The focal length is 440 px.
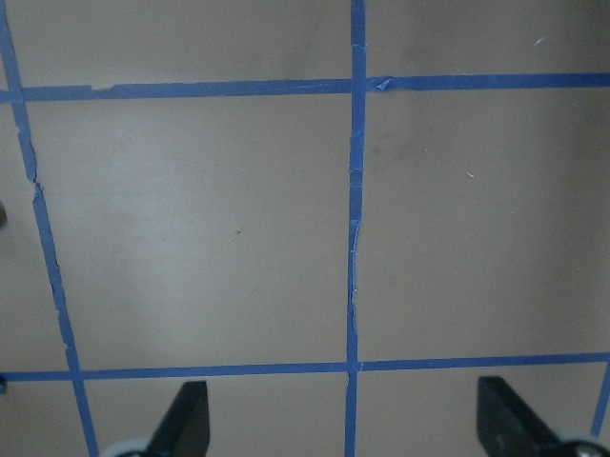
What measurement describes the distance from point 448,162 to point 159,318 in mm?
266

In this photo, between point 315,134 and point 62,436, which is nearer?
point 315,134

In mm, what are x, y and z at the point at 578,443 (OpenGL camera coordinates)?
(65, -51, -105)

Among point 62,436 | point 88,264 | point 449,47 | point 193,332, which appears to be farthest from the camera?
point 62,436

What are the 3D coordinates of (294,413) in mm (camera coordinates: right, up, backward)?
(-10, -170, -408)

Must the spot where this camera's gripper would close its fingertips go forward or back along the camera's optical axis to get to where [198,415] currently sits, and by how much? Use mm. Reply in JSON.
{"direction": "back", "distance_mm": 28}

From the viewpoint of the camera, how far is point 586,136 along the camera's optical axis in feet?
1.09

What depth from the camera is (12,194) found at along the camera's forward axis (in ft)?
1.09

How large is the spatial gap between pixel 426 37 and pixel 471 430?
35.2 centimetres

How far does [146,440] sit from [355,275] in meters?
0.25

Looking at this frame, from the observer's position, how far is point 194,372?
0.39 m

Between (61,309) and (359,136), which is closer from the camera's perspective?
(359,136)

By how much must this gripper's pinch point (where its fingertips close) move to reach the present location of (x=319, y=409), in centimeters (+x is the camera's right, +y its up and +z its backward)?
(0.0, -10.8, -24.7)

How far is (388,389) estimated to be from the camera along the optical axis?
40.2 centimetres

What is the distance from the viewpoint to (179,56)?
1.005 ft

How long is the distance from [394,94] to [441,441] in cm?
32.5

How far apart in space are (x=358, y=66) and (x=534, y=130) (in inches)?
5.53

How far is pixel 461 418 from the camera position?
415 millimetres

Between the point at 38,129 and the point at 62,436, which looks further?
the point at 62,436

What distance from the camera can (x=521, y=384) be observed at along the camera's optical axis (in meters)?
0.40

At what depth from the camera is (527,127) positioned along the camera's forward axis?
328 mm

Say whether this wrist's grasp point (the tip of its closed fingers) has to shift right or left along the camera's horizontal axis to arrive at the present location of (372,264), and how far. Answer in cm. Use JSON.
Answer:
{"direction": "right", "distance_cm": 4.2}

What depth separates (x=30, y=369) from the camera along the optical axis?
385 millimetres

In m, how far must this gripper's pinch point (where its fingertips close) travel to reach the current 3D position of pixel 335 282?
0.21

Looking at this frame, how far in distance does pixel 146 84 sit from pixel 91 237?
127 millimetres

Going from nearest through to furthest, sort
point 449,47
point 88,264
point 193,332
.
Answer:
point 449,47
point 88,264
point 193,332

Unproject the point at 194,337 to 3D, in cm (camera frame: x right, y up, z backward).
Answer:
(-9.5, -9.2, -37.9)
